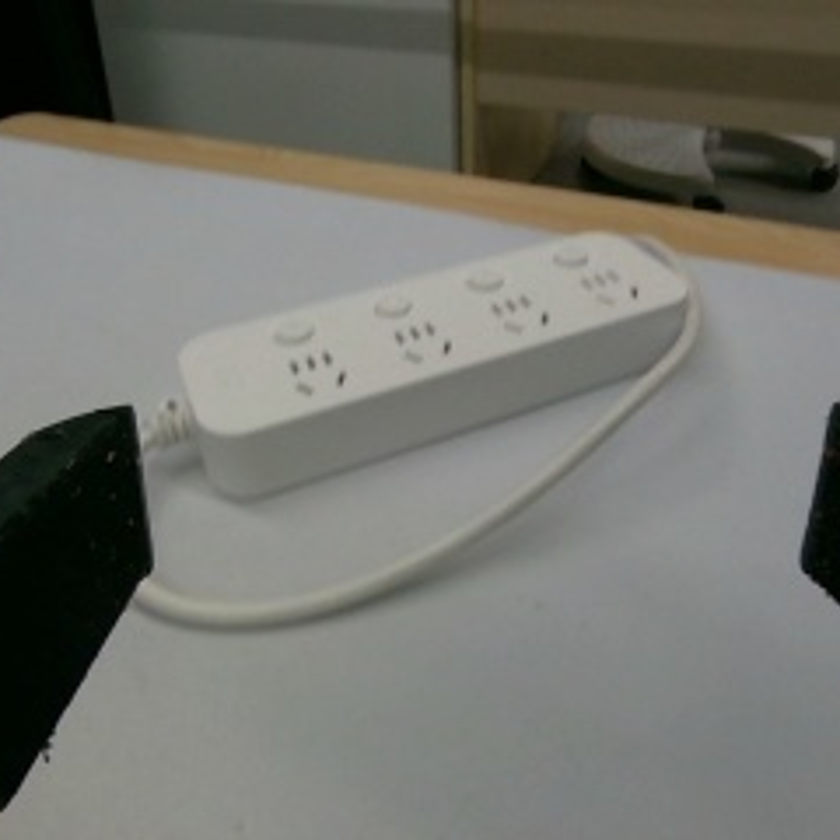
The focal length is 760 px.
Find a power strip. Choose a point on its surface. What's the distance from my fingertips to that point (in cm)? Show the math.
Where the fingertips would meet: pixel (468, 463), depth ≈ 11.2 cm
Power strip: pixel (334, 383), depth ≈ 27.6 cm
Ahead = object depth - fingertip depth = 27.6 - 11.2 = 16.4 cm
Right of the fingertips ≈ -3.6 cm
Down from the fingertips ≈ -1.9 cm
Distance = √(ahead² + right² + down²) = √(16.4² + (-3.6)² + (-1.9)²) = 16.9 cm
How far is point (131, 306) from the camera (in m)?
0.386
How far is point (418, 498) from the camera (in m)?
0.271
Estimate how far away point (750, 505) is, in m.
0.260
